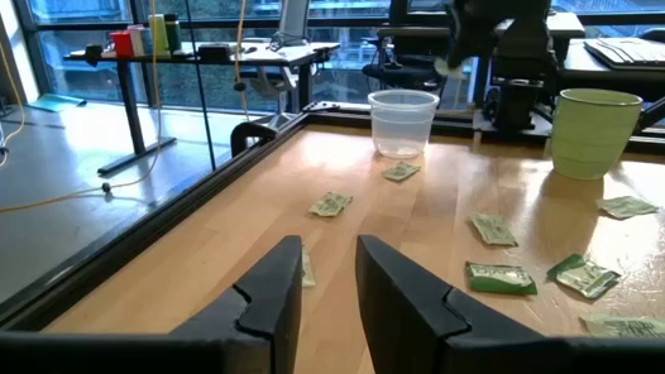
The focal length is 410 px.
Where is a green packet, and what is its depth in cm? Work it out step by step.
Pixel: (493, 277)
Edge pixels: (468, 276), (534, 281)
Span in the image = √((534 − 468)² + (281 − 276)²) = 66 px
Real span ≈ 5.4 cm
Depth = focal length × real span / span in the image = 410 × 5.4 / 66 = 33.5 cm
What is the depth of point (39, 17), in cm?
416.5
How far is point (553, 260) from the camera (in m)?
0.38
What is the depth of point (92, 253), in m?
0.39
